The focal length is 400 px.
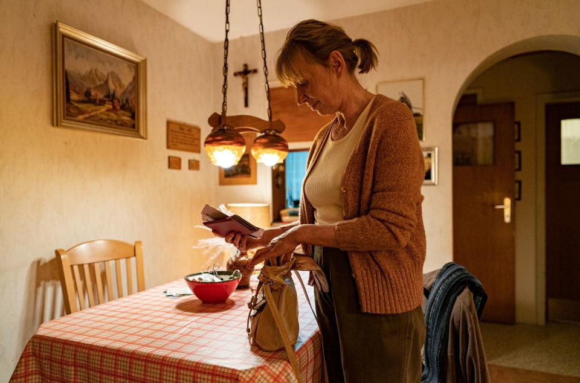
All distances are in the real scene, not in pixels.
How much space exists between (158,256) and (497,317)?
2854 mm

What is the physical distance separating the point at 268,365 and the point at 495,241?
3040 millimetres

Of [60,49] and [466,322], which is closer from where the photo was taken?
[466,322]

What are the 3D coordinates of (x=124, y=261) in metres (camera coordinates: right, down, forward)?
(-1.07, 0.45, 2.59)

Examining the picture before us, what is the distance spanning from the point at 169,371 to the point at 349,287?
20.0 inches

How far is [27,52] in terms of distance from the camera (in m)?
1.95

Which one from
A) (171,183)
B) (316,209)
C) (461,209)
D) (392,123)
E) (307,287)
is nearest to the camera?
(392,123)

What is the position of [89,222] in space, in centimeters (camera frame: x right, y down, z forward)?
(-115, 17, 229)

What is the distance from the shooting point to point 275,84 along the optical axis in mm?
3199

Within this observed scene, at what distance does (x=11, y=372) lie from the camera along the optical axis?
194 centimetres

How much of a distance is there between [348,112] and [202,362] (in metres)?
0.77

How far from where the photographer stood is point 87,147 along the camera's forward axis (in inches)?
89.4

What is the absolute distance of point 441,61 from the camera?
8.91ft

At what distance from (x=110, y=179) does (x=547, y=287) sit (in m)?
3.62

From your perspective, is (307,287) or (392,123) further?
(307,287)

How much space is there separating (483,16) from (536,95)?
1.24 m

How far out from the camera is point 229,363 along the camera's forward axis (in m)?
1.00

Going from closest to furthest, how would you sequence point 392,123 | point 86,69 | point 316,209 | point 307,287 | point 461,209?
point 392,123 < point 316,209 < point 307,287 < point 86,69 < point 461,209

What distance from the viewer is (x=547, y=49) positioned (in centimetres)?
279

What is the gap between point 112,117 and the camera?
2404 mm

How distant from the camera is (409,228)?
953mm

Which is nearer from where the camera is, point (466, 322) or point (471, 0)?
point (466, 322)

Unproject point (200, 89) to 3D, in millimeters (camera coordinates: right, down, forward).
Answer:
(-730, -839, 3287)
